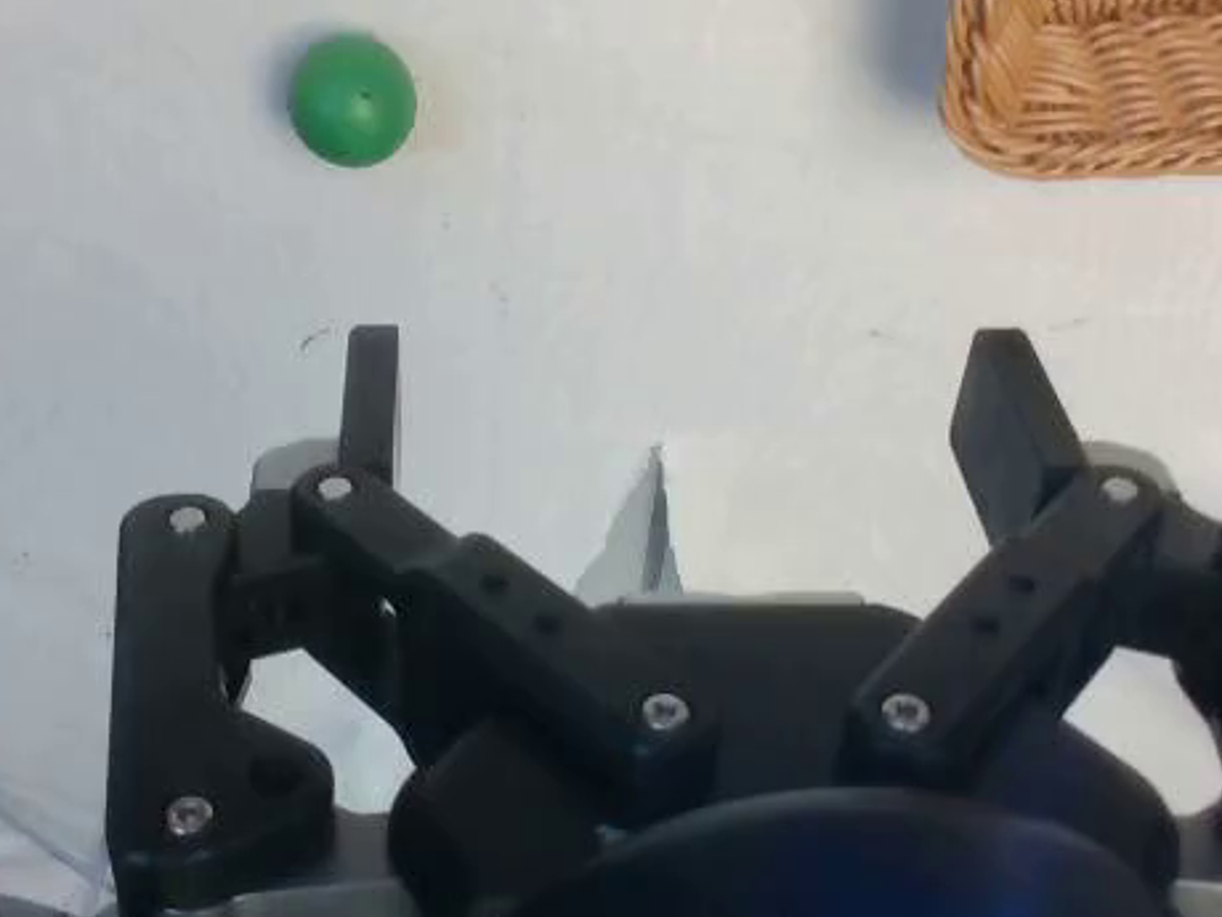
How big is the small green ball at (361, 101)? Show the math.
Actual size: about 4.2 cm
Edges: (290, 101), (415, 101)
Apparent size = 415 - 290 = 125 px
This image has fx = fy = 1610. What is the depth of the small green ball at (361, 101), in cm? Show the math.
Distance from the camera = focal length * actual size / apparent size = 1610 * 4.2 / 125 = 54.1 cm
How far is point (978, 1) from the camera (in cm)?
48.2
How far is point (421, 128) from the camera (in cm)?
58.4
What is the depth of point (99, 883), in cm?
93.1
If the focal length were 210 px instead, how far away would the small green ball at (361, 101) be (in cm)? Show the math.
Distance from the camera = focal length * actual size / apparent size = 210 * 4.2 / 125 = 7.1 cm
